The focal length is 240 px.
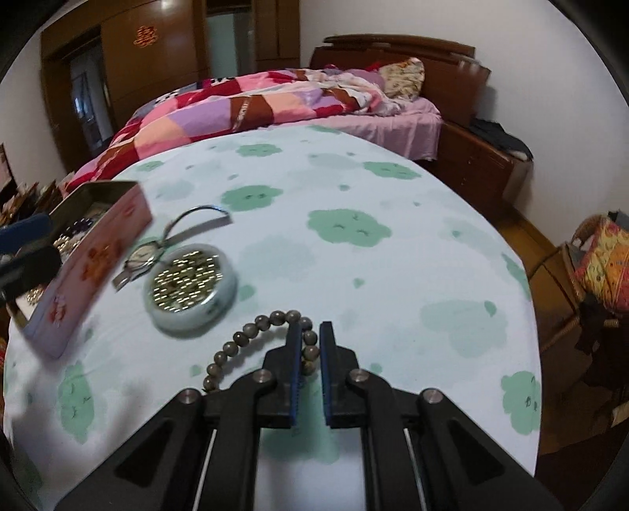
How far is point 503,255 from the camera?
0.533 feet

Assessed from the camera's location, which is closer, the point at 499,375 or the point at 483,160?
the point at 499,375

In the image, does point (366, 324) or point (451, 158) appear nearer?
point (366, 324)

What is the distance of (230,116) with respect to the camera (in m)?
0.739

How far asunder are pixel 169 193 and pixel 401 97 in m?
1.477

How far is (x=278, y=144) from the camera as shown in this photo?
1.014 ft

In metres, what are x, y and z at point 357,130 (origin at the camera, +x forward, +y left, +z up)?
(0.923, -0.225, 0.609)

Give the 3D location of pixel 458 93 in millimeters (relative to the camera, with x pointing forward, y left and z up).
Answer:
(937, -910, 1054)

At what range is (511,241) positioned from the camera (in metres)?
1.040

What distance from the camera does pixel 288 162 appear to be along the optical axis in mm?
270

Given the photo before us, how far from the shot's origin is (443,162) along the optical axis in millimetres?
1186

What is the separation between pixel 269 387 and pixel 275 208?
0.171m

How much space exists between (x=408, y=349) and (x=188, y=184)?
0.286 metres

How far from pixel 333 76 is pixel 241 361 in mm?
1639

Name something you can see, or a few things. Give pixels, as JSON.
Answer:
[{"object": "rectangular pink floral tin", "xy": [90, 275]}, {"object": "silver metal-band wristwatch", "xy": [147, 253]}]

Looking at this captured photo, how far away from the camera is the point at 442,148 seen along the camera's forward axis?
3.752 feet

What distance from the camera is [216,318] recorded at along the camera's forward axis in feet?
0.470

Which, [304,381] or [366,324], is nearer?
[304,381]
